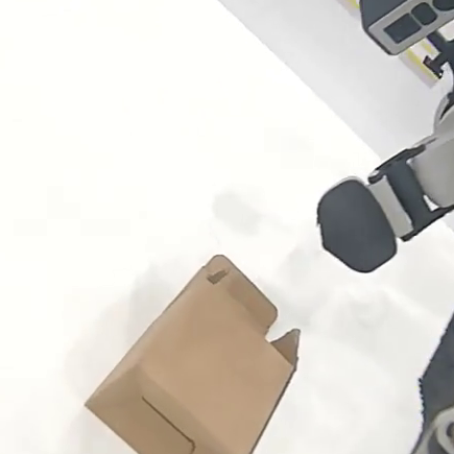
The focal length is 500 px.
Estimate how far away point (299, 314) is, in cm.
46.8
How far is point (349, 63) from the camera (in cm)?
233.6
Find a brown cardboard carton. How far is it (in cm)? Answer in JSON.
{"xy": [195, 393], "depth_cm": 27.5}
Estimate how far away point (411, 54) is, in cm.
272.7
